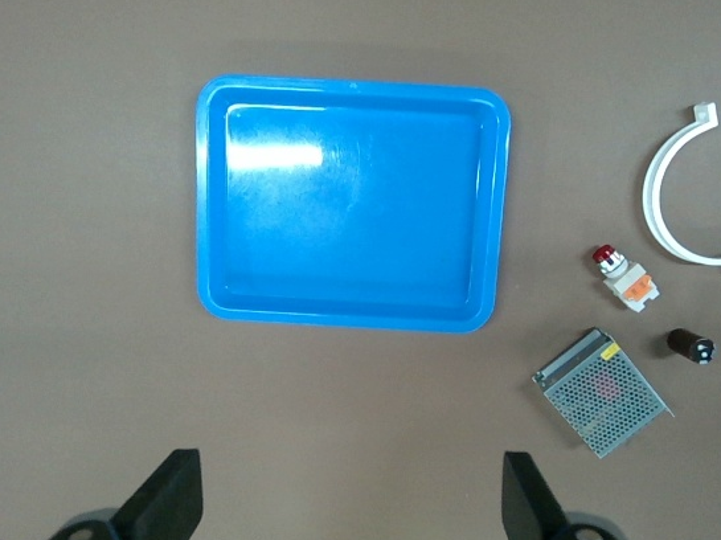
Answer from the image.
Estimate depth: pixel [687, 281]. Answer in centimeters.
58.0 centimeters
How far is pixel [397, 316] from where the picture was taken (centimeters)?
58.3 centimeters
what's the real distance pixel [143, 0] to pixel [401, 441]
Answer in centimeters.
57.8 centimeters
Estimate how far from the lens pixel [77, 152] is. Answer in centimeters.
59.4 centimeters
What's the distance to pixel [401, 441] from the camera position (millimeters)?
625 millimeters
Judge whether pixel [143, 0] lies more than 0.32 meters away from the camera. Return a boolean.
true
